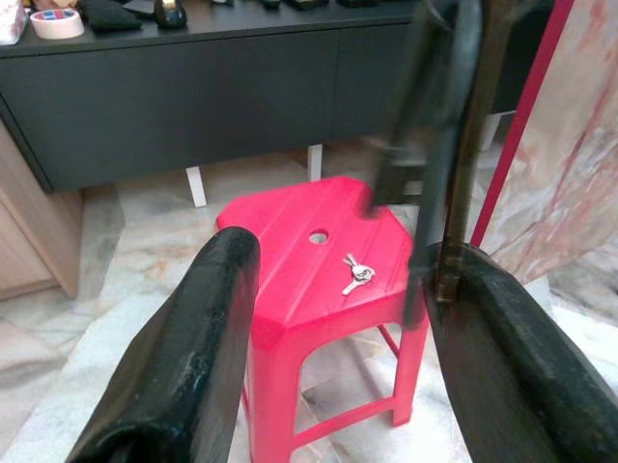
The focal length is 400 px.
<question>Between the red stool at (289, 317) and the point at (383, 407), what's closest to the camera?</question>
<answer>The red stool at (289, 317).</answer>
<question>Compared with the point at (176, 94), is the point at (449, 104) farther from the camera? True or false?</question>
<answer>False.</answer>
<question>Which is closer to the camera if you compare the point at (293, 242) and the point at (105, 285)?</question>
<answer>The point at (293, 242).</answer>
